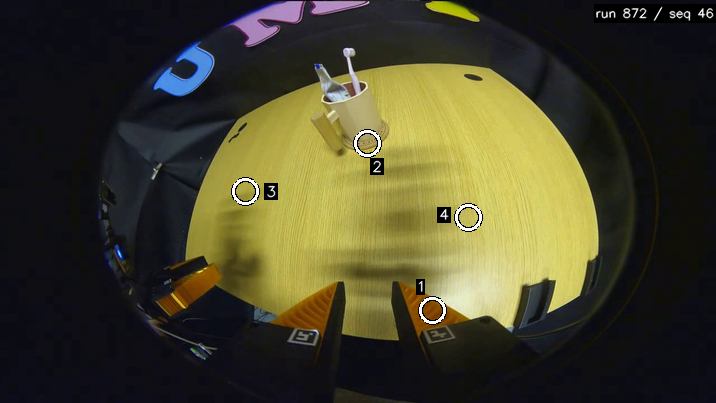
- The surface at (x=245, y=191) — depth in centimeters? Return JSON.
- {"result_cm": 37.4}
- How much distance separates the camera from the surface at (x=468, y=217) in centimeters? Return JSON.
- {"result_cm": 20.2}
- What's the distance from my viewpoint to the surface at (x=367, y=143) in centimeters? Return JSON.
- {"result_cm": 29.5}
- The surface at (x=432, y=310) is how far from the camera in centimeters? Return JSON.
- {"result_cm": 9.1}
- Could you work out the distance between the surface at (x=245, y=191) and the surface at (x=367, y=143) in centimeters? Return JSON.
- {"result_cm": 31.1}
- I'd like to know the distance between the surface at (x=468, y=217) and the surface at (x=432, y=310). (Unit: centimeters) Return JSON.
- {"result_cm": 15.8}
